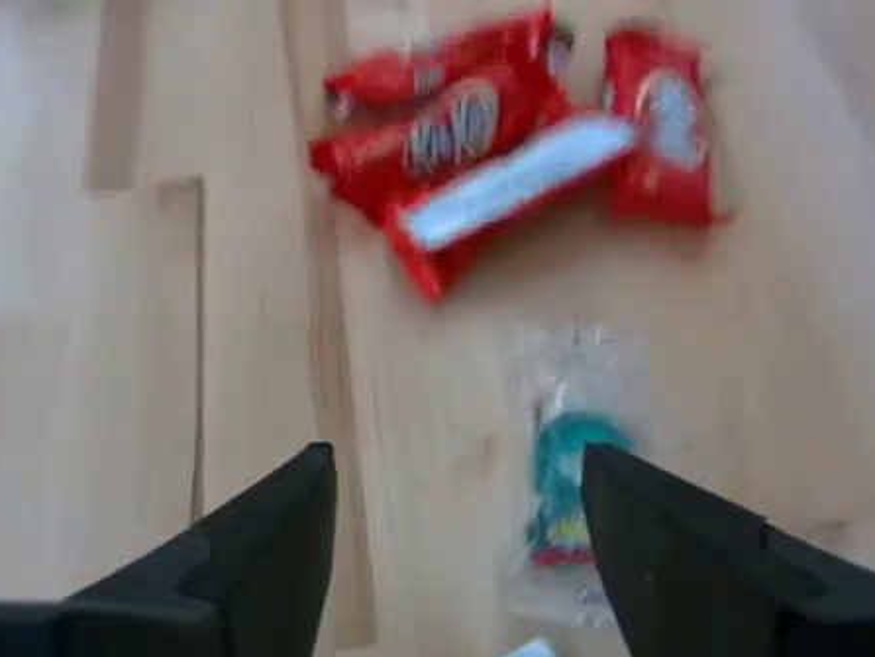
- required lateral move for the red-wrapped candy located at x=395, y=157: left
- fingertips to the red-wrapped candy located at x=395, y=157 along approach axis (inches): 4
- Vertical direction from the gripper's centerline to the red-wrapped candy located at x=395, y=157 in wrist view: up
